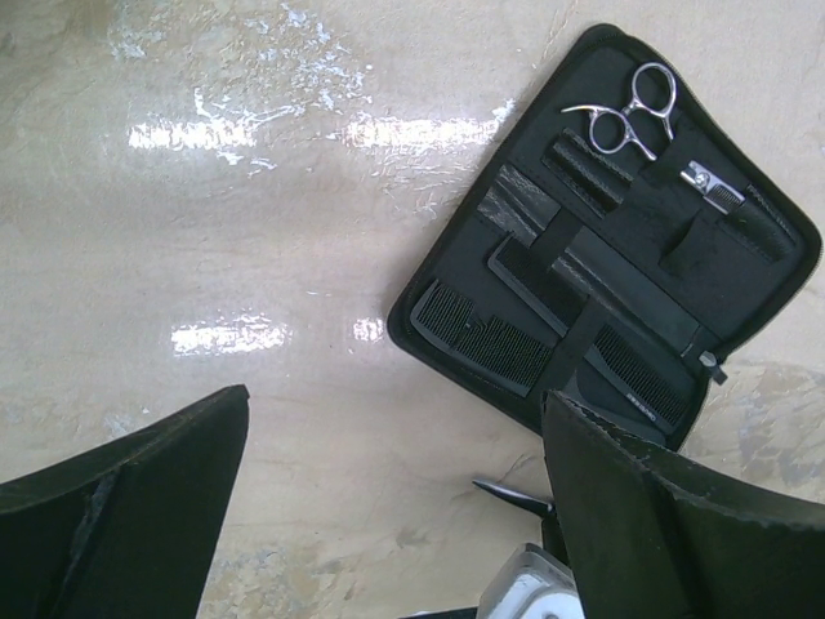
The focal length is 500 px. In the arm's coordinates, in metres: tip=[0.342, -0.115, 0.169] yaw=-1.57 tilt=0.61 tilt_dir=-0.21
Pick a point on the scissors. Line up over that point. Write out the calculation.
Scissors: at (597, 110)
Spot straight below the gripper: (365, 291)
Gap right in the image ≈ 0.129 m
Gap up in the image ≈ 0.103 m
Image right, in the arm's axes = (cos(yaw), sin(yaw)) = (cos(-1.57), sin(-1.57)) = (0.001, -1.000)
Image up, in the arm's axes = (-sin(yaw), cos(yaw)) = (1.000, 0.001)
Move = gap right × image right + gap up × image up = 0.129 × (0.001, -1.000) + 0.103 × (1.000, 0.001) = (0.103, -0.129) m
Target = tip + move = (0.342, -0.115) + (0.103, -0.129) = (0.445, -0.244) m
Length of the move = √(0.103² + (-0.129)²) = 0.165 m
Lined up before moving (within 0.02 m)? 0.165 ≥ 0.02, so no
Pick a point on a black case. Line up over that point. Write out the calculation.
Black case: at (583, 276)
Spot straight below the gripper: (365, 291)
Gap right in the image ≈ 0.133 m
Gap up in the image ≈ 0.008 m
Image right, in the arm's axes = (cos(yaw), sin(yaw)) = (cos(-1.57), sin(-1.57)) = (0.001, -1.000)
Image up, in the arm's axes = (-sin(yaw), cos(yaw)) = (1.000, 0.001)
Move = gap right × image right + gap up × image up = 0.133 × (0.001, -1.000) + 0.008 × (1.000, 0.001) = (0.008, -0.133) m
Target = tip + move = (0.342, -0.115) + (0.008, -0.133) = (0.350, -0.248) m
Length of the move = √(0.008² + (-0.133)²) = 0.133 m
Lined up before moving (within 0.02 m)? 0.133 ≥ 0.02, so no
